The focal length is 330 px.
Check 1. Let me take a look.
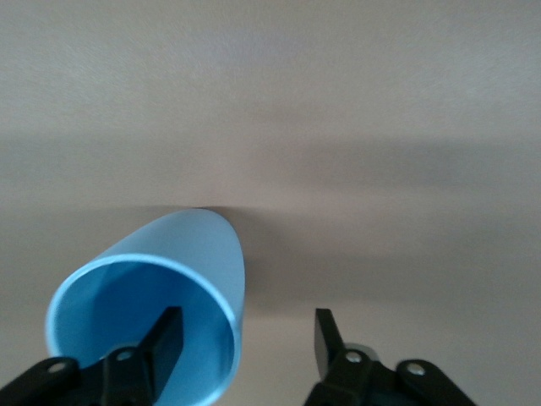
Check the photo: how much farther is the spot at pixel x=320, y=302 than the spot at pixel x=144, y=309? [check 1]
58 mm, approximately.
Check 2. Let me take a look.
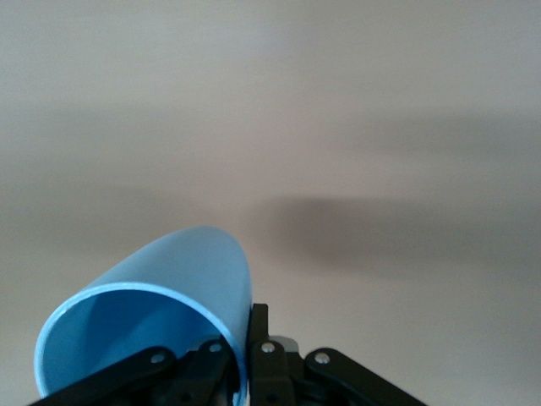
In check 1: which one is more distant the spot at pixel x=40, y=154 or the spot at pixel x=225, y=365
The spot at pixel x=40, y=154.
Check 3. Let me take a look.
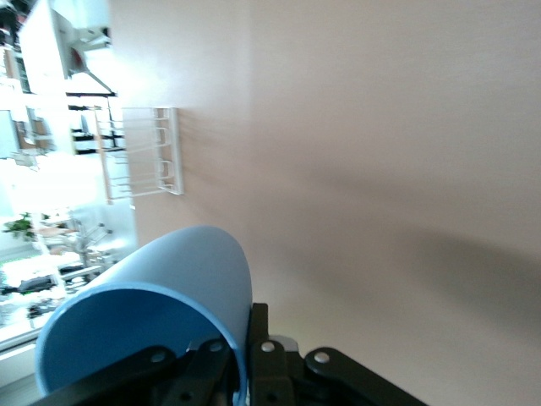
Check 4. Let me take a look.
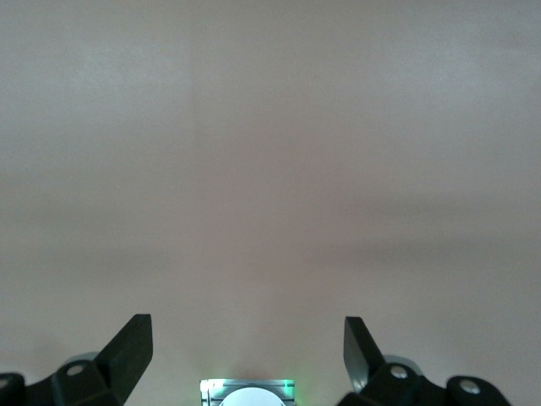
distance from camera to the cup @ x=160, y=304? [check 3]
Depth: 186 mm.
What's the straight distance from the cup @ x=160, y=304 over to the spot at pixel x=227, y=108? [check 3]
approx 500 mm
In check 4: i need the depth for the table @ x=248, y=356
About 663 mm.
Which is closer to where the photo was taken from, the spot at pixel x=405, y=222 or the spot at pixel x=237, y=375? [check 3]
the spot at pixel x=237, y=375
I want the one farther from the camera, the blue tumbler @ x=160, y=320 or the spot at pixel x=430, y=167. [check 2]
The spot at pixel x=430, y=167 lies farther out.
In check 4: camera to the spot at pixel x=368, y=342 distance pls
About 123 mm.
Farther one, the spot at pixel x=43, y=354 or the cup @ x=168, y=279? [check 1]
That would be the spot at pixel x=43, y=354.
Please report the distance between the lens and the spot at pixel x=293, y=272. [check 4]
Depth: 616 mm.
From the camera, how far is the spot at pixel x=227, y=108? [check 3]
625 mm from the camera.
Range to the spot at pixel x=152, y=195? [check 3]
Around 1027 mm.
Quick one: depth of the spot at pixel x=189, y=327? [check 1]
187 mm from the camera.
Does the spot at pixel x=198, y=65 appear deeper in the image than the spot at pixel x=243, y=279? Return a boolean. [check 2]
true
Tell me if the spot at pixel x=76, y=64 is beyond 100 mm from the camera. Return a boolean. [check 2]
true
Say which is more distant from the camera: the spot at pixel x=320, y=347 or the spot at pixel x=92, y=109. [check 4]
That would be the spot at pixel x=320, y=347.
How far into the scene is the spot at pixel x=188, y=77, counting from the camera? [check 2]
Roughly 271 mm from the viewpoint.
